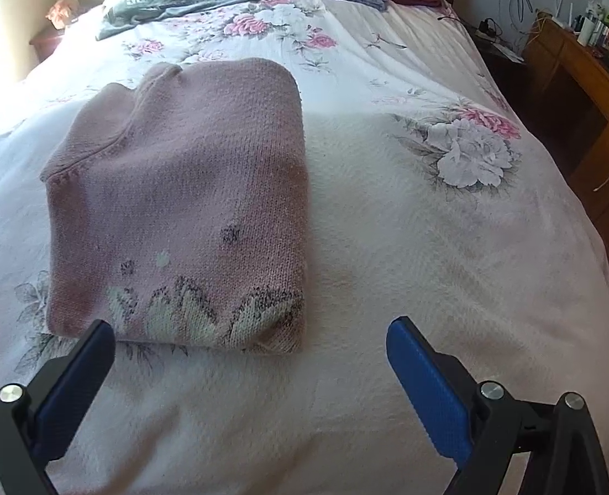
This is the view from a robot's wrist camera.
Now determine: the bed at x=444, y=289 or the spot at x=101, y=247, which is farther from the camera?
The bed at x=444, y=289.
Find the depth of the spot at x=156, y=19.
Approx. 35.4 in.
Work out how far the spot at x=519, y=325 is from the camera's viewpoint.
Approx. 13.0 in.
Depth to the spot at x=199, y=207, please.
Approx. 8.8 in.
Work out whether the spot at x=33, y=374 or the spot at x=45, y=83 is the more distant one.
The spot at x=45, y=83.
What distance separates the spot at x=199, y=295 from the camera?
Approx. 8.2 in.
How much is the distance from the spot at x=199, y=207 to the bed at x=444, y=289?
Approx. 8.6 in.
